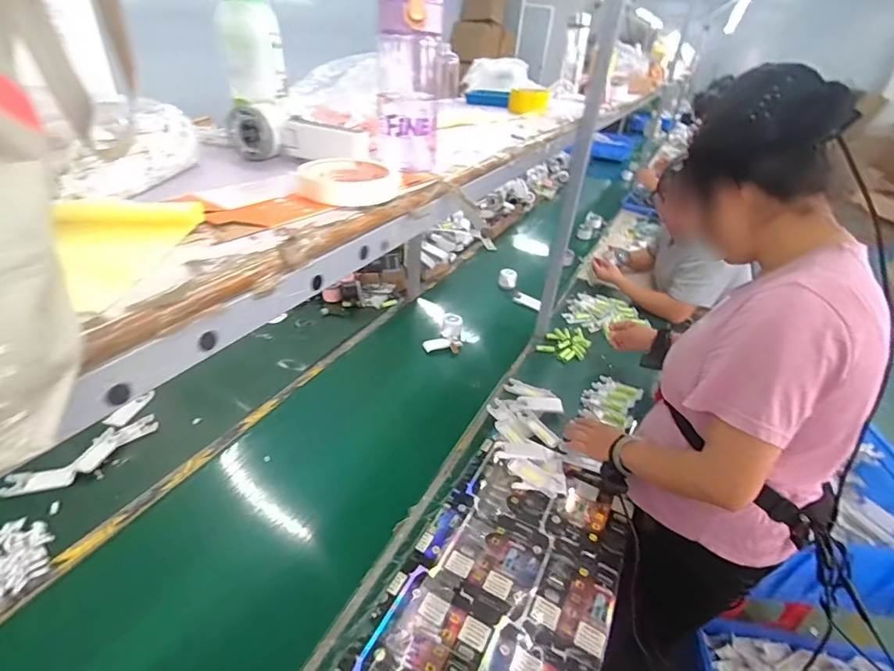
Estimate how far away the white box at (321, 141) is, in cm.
53.2
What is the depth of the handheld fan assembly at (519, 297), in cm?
149.3
